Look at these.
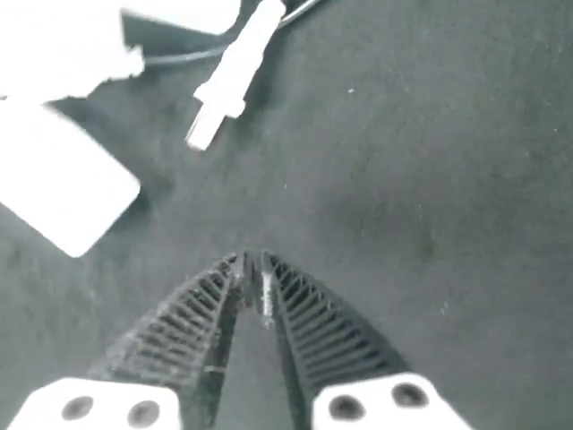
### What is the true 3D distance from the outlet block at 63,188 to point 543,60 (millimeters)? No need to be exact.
around 181mm

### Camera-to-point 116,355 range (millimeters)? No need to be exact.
around 86mm

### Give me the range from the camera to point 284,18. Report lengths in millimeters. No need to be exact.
around 144mm

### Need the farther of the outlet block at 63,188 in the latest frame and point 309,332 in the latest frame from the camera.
the outlet block at 63,188 in the latest frame

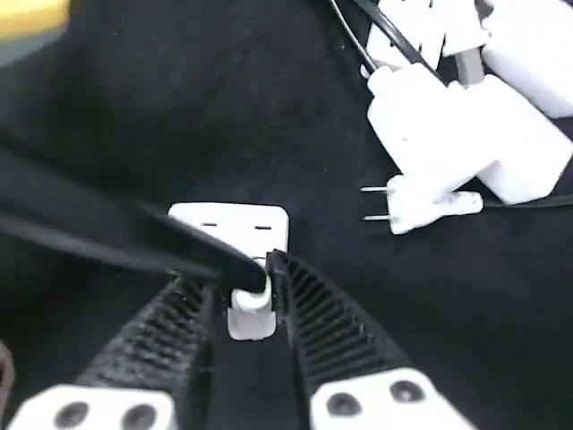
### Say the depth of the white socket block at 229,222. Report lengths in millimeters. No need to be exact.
around 156mm

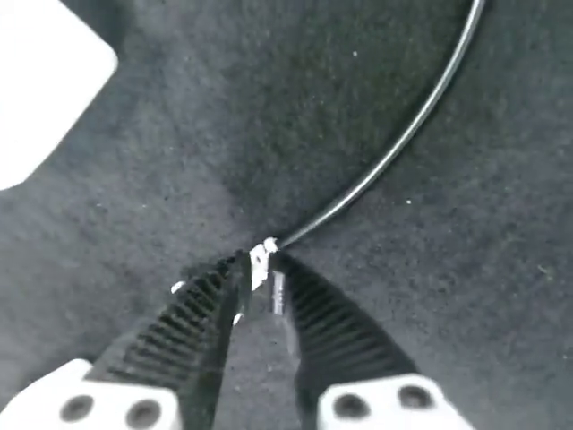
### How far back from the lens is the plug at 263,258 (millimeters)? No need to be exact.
around 130mm

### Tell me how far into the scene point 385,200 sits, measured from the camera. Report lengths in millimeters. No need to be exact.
around 118mm

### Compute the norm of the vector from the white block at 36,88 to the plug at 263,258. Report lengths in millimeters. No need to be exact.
around 79mm

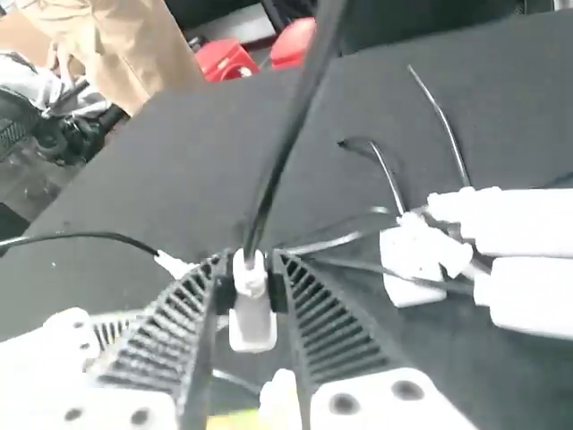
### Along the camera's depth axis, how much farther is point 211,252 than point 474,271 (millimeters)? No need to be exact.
around 149mm

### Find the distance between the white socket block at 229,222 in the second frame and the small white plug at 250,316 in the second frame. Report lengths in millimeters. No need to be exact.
around 42mm

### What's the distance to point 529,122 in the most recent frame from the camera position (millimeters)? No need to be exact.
around 276mm

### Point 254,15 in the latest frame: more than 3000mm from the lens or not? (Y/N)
N

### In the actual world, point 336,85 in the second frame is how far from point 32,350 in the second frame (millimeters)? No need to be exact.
around 182mm

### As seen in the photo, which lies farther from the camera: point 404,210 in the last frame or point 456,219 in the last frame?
point 404,210 in the last frame

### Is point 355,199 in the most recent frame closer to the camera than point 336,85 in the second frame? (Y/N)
N

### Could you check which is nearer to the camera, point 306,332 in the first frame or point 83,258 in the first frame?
point 306,332 in the first frame

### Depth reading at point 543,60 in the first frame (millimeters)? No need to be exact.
around 151mm

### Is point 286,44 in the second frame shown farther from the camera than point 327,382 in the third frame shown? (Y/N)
Y

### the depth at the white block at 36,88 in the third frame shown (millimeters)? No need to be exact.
around 107mm

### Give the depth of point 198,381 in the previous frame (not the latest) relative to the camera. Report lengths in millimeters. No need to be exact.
around 83mm

